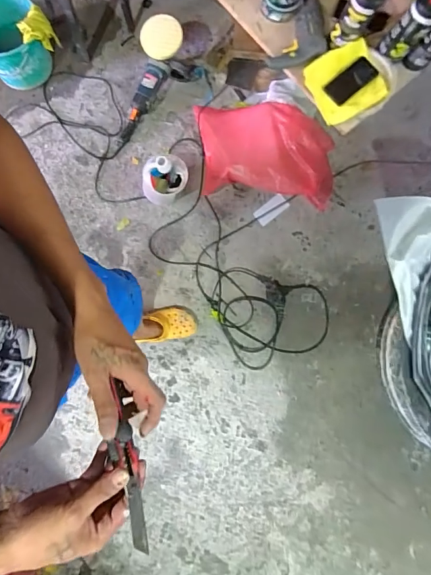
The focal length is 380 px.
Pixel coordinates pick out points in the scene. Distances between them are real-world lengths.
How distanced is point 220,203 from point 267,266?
307 millimetres

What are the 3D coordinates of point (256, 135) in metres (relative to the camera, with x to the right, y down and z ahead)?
(0.151, -0.591, 1.446)

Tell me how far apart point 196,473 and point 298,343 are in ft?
1.917

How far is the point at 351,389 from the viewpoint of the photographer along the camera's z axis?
4.914 feet

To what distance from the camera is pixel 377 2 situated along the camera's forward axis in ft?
3.245

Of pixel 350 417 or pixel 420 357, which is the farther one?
pixel 350 417

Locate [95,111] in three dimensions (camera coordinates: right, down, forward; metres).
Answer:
(-0.503, -0.736, 1.478)

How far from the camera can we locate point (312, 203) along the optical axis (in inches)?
60.67

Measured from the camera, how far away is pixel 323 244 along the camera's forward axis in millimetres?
1532

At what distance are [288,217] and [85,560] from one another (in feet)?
4.621

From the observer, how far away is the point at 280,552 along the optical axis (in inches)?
55.84

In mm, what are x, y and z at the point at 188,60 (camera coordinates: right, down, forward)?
(-117, -985, 1557)

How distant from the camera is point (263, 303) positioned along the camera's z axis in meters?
1.486

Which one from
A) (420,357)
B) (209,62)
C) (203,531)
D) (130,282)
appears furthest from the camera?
(209,62)

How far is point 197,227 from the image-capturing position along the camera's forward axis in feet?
4.937

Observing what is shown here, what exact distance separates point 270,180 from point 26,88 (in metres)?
1.069

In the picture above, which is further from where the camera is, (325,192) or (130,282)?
(325,192)

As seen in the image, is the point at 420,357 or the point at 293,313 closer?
the point at 420,357

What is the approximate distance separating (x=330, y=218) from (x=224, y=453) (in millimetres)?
958

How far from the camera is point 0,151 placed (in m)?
0.369

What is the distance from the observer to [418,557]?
1.477 metres

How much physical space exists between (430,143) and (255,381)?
47.05 inches

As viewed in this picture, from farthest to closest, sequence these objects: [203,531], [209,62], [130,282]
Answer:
1. [209,62]
2. [203,531]
3. [130,282]
